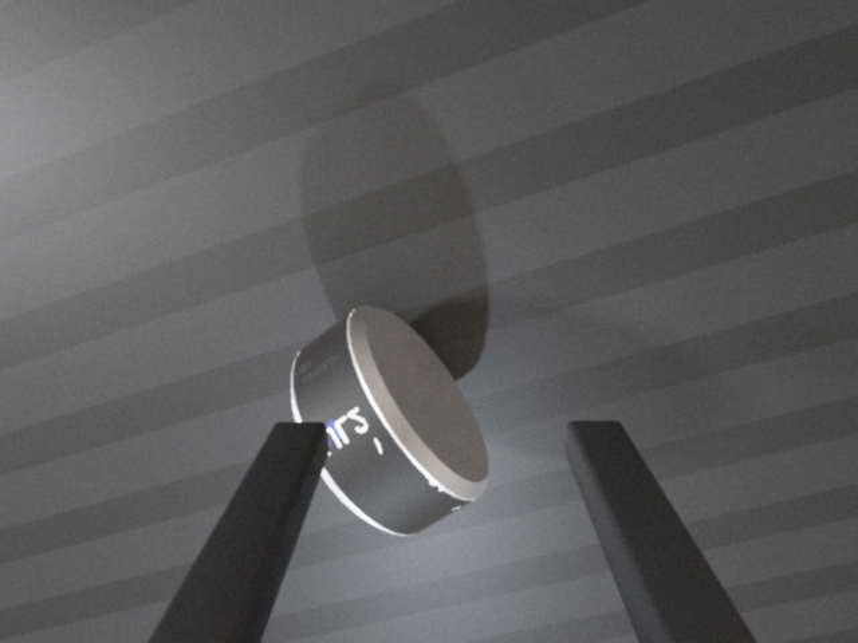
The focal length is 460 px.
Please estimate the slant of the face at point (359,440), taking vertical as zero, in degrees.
around 68 deg
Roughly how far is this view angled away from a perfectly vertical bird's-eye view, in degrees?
around 20 deg
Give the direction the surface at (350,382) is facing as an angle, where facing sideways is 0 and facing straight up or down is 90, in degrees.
around 44 deg
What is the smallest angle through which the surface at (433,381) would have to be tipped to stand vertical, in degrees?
around 0 deg
